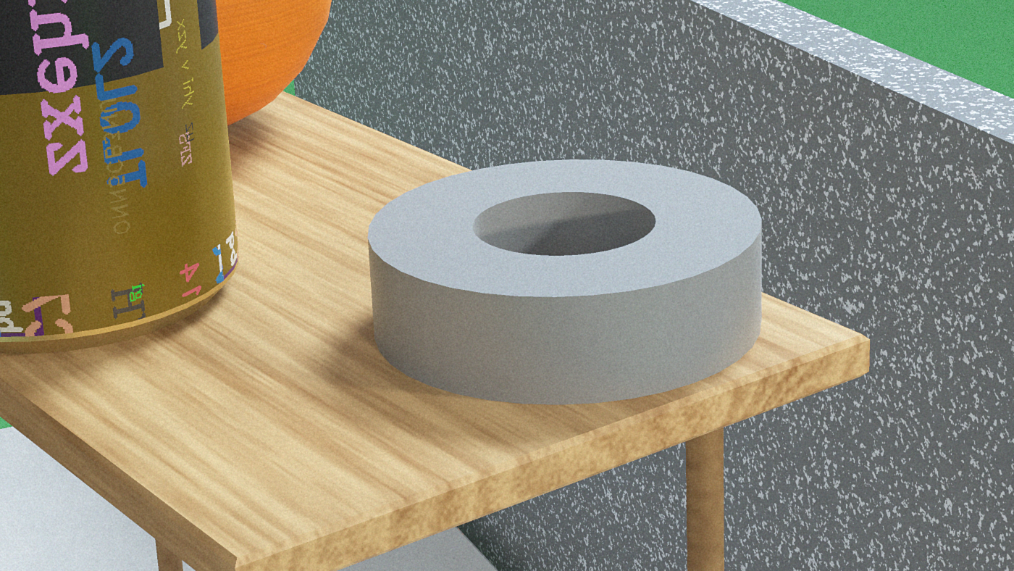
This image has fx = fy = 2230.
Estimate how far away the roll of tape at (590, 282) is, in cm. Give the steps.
Actual size ≈ 6.7 cm
Edges: (371, 282), (761, 282)
Size in pixels = 761 - 371 = 390 px
Distance from the camera = focal length · actual size / size in pixels = 2230 · 6.7 / 390 = 38.3 cm
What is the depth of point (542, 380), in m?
0.363
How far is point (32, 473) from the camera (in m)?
0.919
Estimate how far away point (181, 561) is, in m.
0.638
